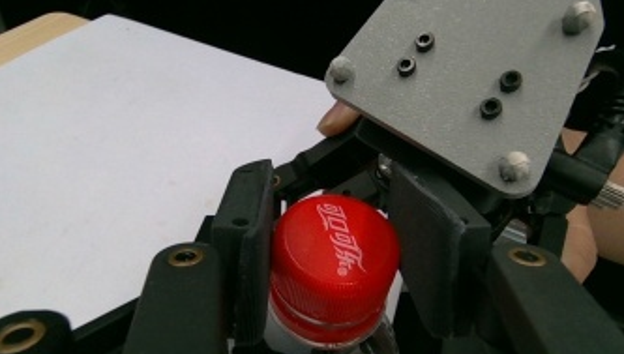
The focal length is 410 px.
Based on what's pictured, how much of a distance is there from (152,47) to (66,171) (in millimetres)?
232

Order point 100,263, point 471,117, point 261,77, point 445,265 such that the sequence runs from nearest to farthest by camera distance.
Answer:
point 445,265 < point 471,117 < point 100,263 < point 261,77

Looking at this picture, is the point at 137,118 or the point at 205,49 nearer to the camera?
the point at 137,118

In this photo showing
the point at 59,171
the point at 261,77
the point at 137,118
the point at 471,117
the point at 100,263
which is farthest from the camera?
the point at 261,77

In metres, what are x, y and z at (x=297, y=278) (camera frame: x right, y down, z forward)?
(-0.003, 0.022, 0.089)

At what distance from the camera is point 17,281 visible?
0.29 m

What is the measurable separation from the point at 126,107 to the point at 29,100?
100mm

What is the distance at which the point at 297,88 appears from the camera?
0.52m

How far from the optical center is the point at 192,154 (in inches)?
16.07

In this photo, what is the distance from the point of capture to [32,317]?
5.9 cm

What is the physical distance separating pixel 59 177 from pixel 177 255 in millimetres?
355

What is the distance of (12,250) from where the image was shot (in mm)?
306

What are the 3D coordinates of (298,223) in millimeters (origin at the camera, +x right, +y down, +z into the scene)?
(-3, 11, 99)

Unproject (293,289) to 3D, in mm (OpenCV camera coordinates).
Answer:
(-4, 25, 91)

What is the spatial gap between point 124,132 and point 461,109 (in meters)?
0.38

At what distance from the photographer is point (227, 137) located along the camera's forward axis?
0.43 metres

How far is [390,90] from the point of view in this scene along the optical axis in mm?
118

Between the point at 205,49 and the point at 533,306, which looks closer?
the point at 533,306

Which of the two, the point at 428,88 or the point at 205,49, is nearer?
the point at 428,88

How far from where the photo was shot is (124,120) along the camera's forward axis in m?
0.43

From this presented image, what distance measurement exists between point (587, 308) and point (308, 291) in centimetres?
5.1

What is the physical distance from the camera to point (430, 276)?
0.284 feet

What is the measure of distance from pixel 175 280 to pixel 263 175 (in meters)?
0.04
